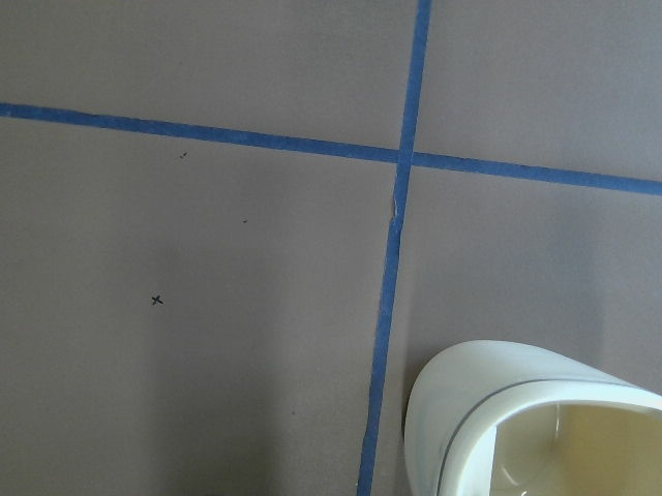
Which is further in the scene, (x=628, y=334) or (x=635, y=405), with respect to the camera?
(x=628, y=334)

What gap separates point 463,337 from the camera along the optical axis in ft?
1.154

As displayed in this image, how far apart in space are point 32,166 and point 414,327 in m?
0.301

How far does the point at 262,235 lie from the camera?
0.348 metres

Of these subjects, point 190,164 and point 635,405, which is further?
point 190,164

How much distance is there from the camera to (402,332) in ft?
1.152

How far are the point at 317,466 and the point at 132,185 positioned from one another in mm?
246

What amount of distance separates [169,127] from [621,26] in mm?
339

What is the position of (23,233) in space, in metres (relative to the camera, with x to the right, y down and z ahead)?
(-0.224, -0.010, 0.346)

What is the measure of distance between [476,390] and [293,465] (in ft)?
0.562

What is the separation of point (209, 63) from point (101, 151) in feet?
0.330

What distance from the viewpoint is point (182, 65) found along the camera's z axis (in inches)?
13.61

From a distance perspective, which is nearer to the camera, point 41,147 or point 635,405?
point 635,405

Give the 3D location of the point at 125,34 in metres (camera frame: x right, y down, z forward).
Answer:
(-0.149, -0.153, 0.345)

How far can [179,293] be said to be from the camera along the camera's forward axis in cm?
34.8

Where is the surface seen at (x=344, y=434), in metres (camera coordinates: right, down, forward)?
(0.009, 0.139, 0.352)

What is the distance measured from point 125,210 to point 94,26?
135mm

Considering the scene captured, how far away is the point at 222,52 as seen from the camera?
346 mm

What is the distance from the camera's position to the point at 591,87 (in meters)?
0.350

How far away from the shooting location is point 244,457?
35.1 centimetres

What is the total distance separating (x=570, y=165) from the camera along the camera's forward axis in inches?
13.81
